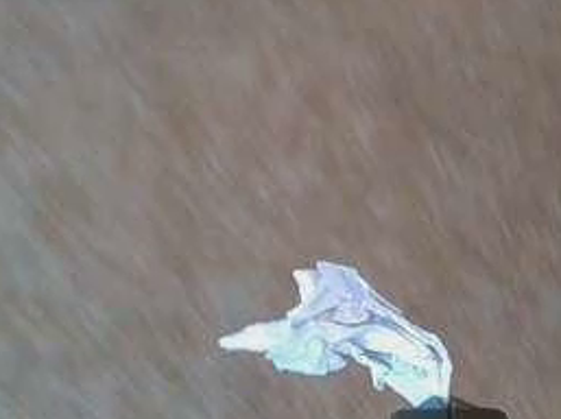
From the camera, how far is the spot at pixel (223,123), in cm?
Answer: 32.9 cm.
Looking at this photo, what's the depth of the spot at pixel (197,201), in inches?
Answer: 12.6 in.
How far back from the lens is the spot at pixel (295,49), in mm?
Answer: 334 mm.
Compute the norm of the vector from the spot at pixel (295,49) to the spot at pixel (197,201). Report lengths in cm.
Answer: 7.1 cm.
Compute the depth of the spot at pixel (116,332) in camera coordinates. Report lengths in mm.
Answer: 307 mm.
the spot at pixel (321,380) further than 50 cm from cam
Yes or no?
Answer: No.
